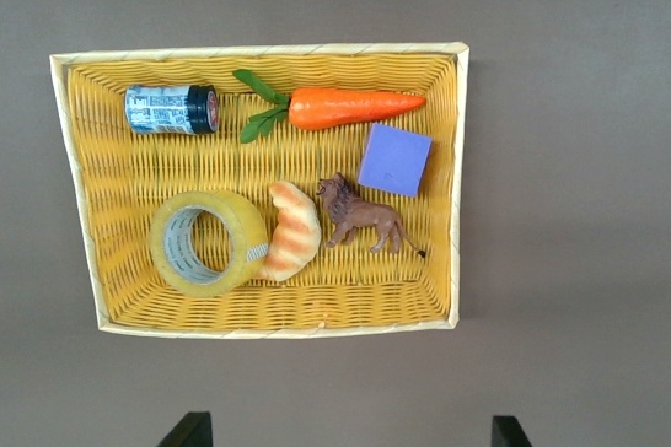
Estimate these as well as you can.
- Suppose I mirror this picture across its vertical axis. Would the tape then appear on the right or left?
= right
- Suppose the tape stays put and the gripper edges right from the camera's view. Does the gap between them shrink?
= no
